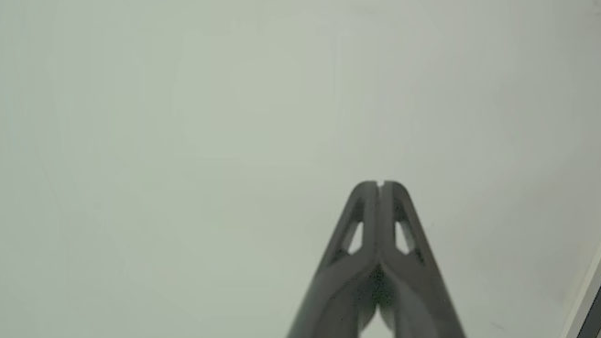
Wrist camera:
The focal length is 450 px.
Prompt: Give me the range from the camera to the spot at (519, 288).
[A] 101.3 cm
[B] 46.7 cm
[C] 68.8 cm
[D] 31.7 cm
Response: [C] 68.8 cm

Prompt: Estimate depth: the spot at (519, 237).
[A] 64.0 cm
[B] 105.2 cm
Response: [A] 64.0 cm

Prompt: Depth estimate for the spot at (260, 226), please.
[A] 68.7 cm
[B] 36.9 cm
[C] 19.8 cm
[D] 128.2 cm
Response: [A] 68.7 cm

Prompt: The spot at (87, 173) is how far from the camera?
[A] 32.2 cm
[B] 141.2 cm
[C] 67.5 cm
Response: [C] 67.5 cm

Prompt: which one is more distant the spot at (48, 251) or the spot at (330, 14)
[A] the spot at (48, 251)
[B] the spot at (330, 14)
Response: [A] the spot at (48, 251)

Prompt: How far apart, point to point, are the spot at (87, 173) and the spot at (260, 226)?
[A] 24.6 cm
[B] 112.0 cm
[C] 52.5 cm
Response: [A] 24.6 cm

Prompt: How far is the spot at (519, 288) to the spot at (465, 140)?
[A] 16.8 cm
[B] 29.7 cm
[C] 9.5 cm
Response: [B] 29.7 cm

